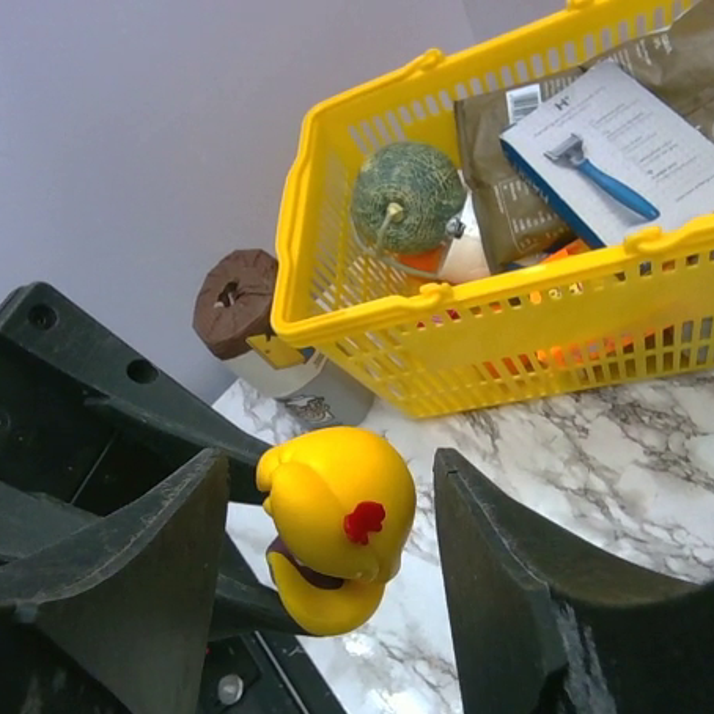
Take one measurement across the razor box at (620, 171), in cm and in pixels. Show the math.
Physical span ≈ 12.2 cm
Edges: (568, 224), (677, 115)
Span in the image = √((677 − 568)² + (224 − 115)²) = 154 px
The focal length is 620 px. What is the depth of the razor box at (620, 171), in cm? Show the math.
Distance = focal length × physical span / span in the image = 620 × 12.2 / 154 = 49.1 cm
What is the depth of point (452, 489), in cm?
12.0
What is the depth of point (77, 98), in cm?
62.0
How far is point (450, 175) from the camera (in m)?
0.64
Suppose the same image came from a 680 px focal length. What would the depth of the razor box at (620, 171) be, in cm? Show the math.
Distance = focal length × physical span / span in the image = 680 × 12.2 / 154 = 53.9 cm
